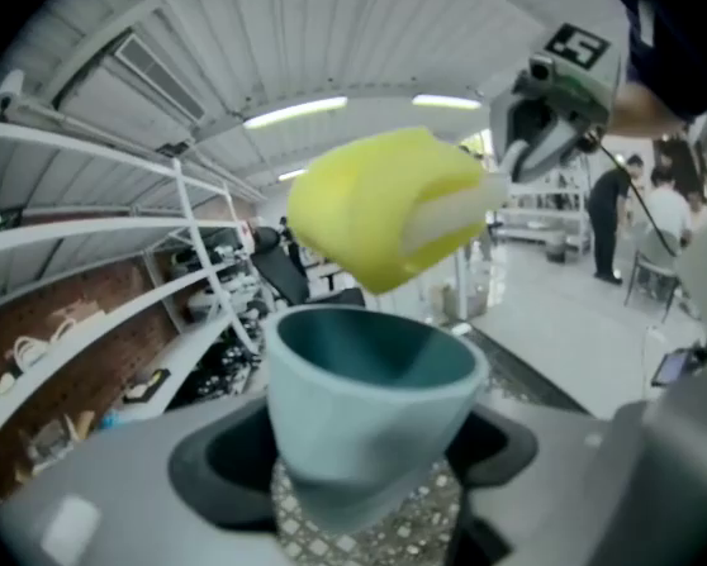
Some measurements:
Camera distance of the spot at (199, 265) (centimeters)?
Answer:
144 cm
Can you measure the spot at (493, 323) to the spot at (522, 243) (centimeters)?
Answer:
299 cm
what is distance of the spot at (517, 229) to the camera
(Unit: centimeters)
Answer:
313 cm
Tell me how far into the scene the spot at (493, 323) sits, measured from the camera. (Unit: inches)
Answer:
53 in
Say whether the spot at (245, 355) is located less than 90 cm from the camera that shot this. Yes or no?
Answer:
no
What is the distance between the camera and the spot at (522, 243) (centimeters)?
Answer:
303 cm
